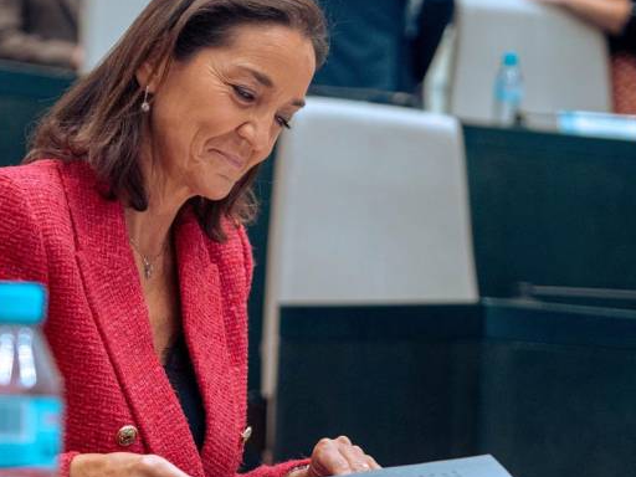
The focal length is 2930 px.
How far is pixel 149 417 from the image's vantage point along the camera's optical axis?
10.3 feet

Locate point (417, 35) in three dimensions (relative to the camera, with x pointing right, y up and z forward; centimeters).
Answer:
(29, 60, 861)

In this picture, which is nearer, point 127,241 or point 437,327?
point 127,241

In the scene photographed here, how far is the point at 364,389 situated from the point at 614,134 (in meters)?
2.53

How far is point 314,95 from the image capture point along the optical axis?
765cm

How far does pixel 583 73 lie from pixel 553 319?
4.10 meters

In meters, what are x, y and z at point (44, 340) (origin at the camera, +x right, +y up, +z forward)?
(-0.29, -0.11, 3.06)

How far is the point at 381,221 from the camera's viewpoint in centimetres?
641

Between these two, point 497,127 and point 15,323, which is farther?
point 497,127

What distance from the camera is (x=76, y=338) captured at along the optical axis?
120 inches

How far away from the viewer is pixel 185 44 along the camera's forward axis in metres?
3.37

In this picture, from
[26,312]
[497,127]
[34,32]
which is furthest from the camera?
[34,32]

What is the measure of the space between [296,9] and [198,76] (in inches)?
6.1

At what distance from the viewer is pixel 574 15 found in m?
8.89

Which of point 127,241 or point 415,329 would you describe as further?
point 415,329

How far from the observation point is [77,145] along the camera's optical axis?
334 centimetres

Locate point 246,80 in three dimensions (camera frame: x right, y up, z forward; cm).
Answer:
(-8, 18, 335)

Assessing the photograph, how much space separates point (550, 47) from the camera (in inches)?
353

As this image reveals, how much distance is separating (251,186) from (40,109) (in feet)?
8.20

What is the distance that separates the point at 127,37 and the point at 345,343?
193 centimetres

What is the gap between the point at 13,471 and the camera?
1828 millimetres

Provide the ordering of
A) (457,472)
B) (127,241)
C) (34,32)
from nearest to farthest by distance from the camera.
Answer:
(457,472) → (127,241) → (34,32)

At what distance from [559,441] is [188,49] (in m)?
1.71
